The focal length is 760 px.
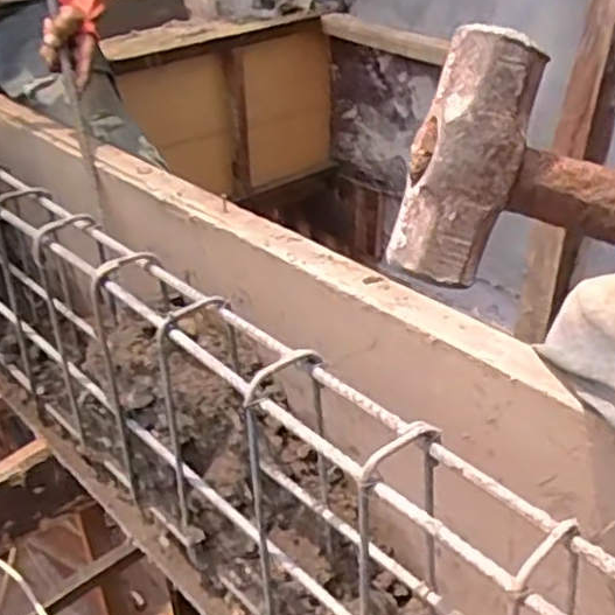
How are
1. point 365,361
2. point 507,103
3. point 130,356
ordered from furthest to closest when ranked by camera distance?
1. point 130,356
2. point 365,361
3. point 507,103

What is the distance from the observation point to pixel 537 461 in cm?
63.7

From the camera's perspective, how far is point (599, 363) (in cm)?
56.9

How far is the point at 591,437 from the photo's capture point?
1.907ft

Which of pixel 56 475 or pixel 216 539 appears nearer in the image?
pixel 216 539

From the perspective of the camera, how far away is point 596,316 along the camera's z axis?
0.595m

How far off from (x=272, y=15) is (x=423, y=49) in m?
0.357

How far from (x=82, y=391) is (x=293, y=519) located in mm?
372

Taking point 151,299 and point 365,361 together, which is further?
point 151,299

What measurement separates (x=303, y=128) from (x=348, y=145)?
11.6 centimetres

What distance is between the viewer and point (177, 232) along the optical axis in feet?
3.073

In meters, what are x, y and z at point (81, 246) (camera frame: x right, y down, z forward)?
(-0.294, -0.079, 0.996)

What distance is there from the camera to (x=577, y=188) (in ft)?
1.007

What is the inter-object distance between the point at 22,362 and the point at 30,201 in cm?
29.0

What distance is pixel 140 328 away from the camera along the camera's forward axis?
934mm

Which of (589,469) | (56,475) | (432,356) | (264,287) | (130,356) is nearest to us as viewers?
(589,469)

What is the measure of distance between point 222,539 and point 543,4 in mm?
1137

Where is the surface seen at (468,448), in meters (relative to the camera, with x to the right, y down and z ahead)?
(0.146, 0.128, 0.687)

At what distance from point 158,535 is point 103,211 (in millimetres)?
442

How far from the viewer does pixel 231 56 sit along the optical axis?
159.6cm

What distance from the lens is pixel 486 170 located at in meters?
0.295

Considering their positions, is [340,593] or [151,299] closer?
[340,593]

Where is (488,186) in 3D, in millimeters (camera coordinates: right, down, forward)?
(71, -47, 297)
